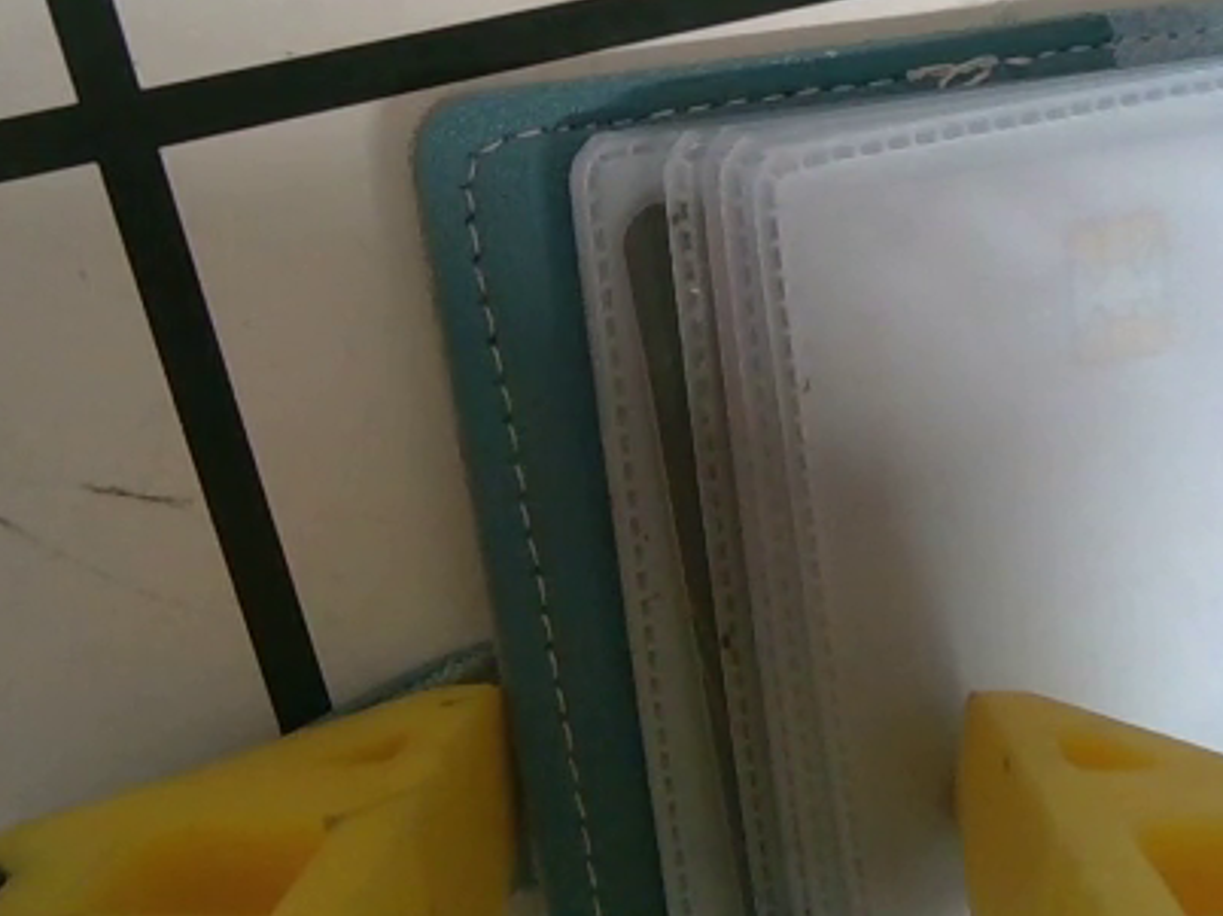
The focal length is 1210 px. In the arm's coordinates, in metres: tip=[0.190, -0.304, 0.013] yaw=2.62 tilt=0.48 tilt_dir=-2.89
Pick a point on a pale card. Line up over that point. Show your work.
Pale card: pixel (1087, 454)
Going straight down, the gripper lands at: (733, 746)
Offset right in the image ≈ 0.026 m
Offset up in the image ≈ 0.023 m
Image right, in the arm's axes = (cos(yaw), sin(yaw)) = (cos(2.62), sin(2.62)) = (-0.867, 0.498)
Image up, in the arm's axes = (-sin(yaw), cos(yaw)) = (-0.498, -0.867)
Move = offset right · image right + offset up · image up = 0.026 · (-0.867, 0.498) + 0.023 · (-0.498, -0.867) = (-0.034, -0.007) m
Target = tip + move = (0.190, -0.304) + (-0.034, -0.007) = (0.156, -0.311) m
Length of the move = √((-0.034)² + (-0.007)²) = 0.035 m
Lined up before moving (within 0.02 m)? 0.035 ≥ 0.02, so no
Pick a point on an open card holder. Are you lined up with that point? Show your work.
Open card holder: pixel (509, 485)
Going straight down, the gripper lands at: (733, 746)
Offset right in the image ≈ -0.017 m
Offset up in the image ≈ 0.023 m
Image right, in the arm's axes = (cos(yaw), sin(yaw)) = (cos(2.62), sin(2.62)) = (-0.867, 0.498)
Image up, in the arm's axes = (-sin(yaw), cos(yaw)) = (-0.498, -0.867)
Move = offset right · image right + offset up · image up = -0.017 · (-0.867, 0.498) + 0.023 · (-0.498, -0.867) = (0.003, -0.028) m
Target = tip + move = (0.190, -0.304) + (0.003, -0.028) = (0.193, -0.332) m
Length of the move = √(0.003² + (-0.028)²) = 0.028 m
Lined up (within 0.02 m)? 0.028 ≥ 0.02, so no
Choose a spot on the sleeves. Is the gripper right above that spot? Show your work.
Sleeves: pixel (737, 576)
Going straight down, the gripper lands at: (733, 746)
Offset right in the image ≈ -0.001 m
Offset up in the image ≈ 0.016 m
Image right, in the arm's axes = (cos(yaw), sin(yaw)) = (cos(2.62), sin(2.62)) = (-0.867, 0.498)
Image up, in the arm's axes = (-sin(yaw), cos(yaw)) = (-0.498, -0.867)
Move = offset right · image right + offset up · image up = -0.001 · (-0.867, 0.498) + 0.016 · (-0.498, -0.867) = (-0.007, -0.014) m
Target = tip + move = (0.190, -0.304) + (-0.007, -0.014) = (0.183, -0.318) m
Length of the move = √((-0.007)² + (-0.014)²) = 0.016 m
Lined up (within 0.02 m)? 0.016 < 0.02, so yes
